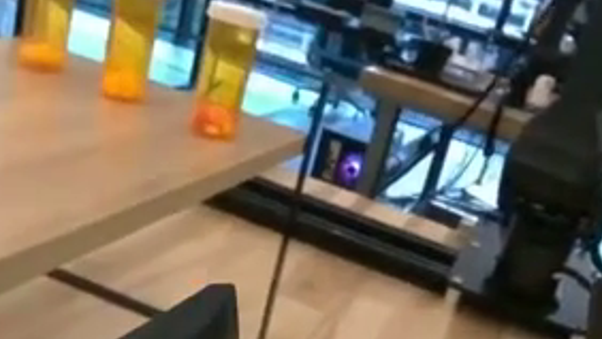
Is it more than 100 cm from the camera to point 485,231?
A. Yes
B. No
B
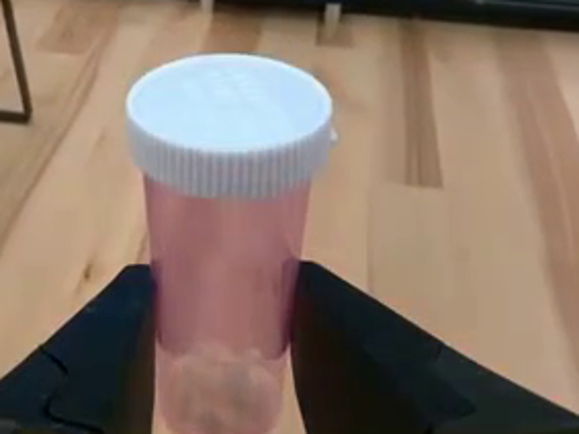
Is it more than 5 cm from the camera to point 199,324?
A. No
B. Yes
B
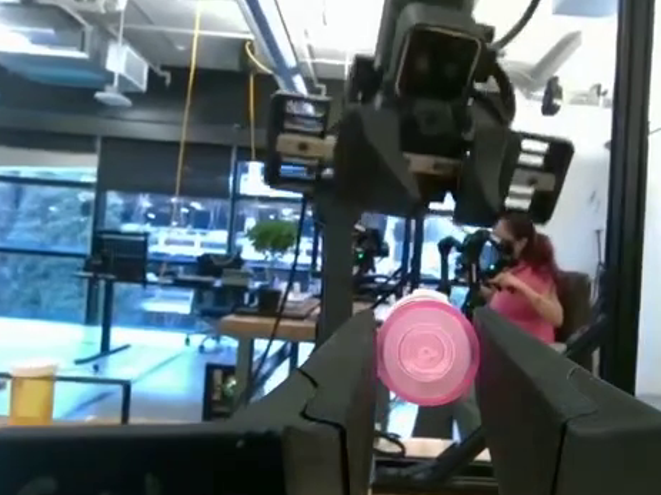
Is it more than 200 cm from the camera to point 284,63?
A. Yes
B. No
A
